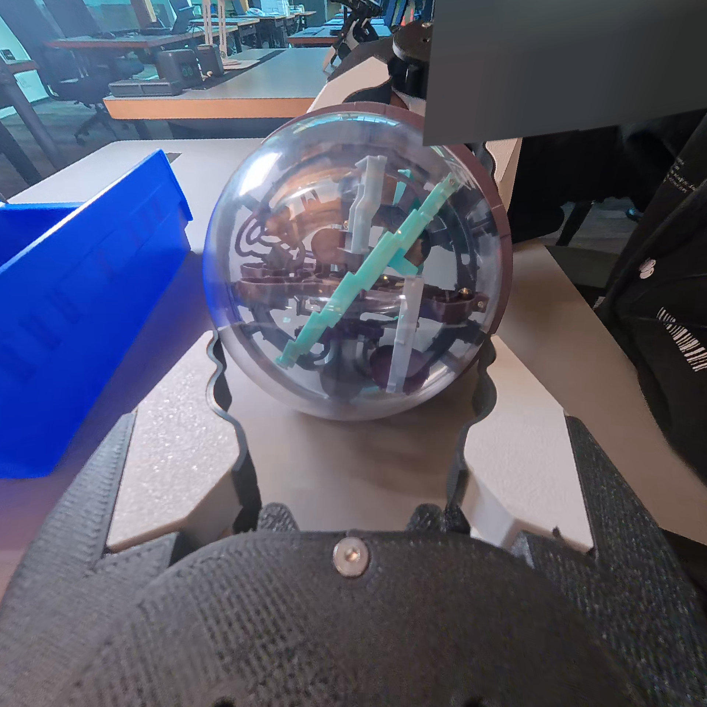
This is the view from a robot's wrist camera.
Q1. quick check: the maze ball at [355, 264] or the point at [353, 89] closer to cam?
A1. The maze ball at [355, 264]

Q2. quick check: the point at [652, 343] or the grey table at [344, 478] closer to cam?
A2. The grey table at [344, 478]

Q3. quick check: the blue bin at [76, 306] or the point at [44, 31] closer to cam?
A3. The blue bin at [76, 306]

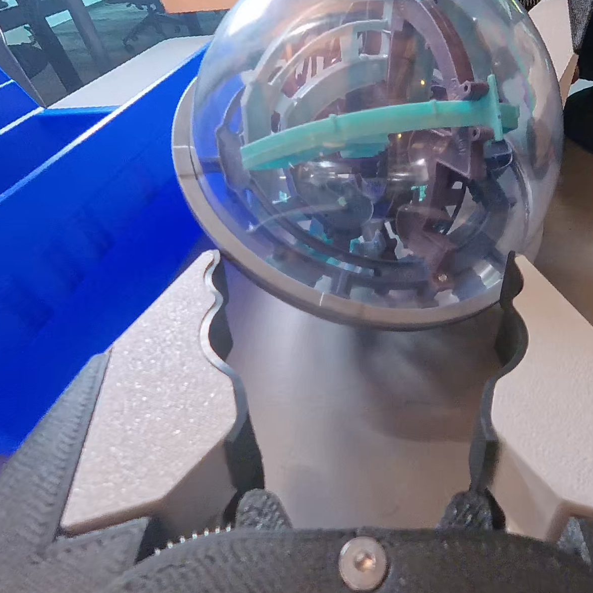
Q4. quick check: the teal track at [375, 128] or the blue bin at [15, 222] closer to cam?
A4. The teal track

Q5. quick check: the point at [522, 282] or the point at [387, 405] closer to cam?
A5. The point at [522, 282]

Q6. quick check: the point at [347, 431] or the point at [340, 128] closer to cam?
A6. The point at [340, 128]

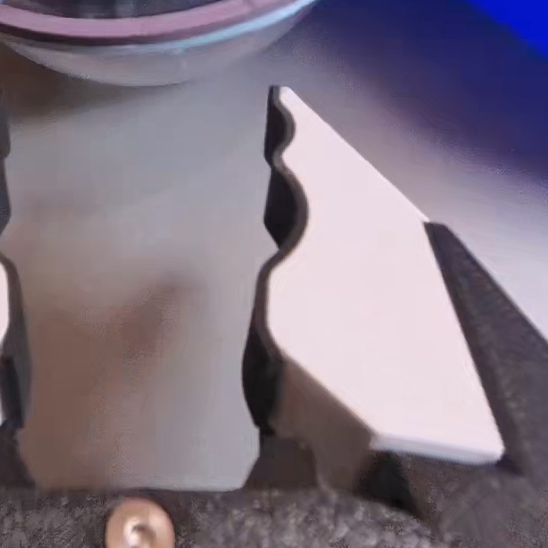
Q7. quick check: the point at [476, 335] or the point at [464, 136] closer to cam?
A7. The point at [476, 335]

Q8. quick check: the point at [199, 286] or the point at [308, 47] closer to cam?
A8. The point at [199, 286]

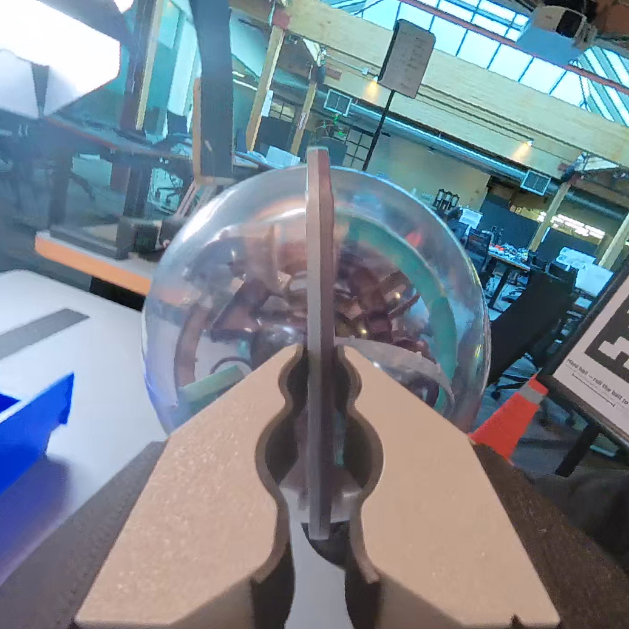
Q9. quick check: the maze ball at [244, 294] or the orange cone at [513, 414] closer to cam?
A9. The maze ball

Q10. quick check: the point at [164, 466] or the framed sign at [623, 351] closer to cam?
A10. The point at [164, 466]

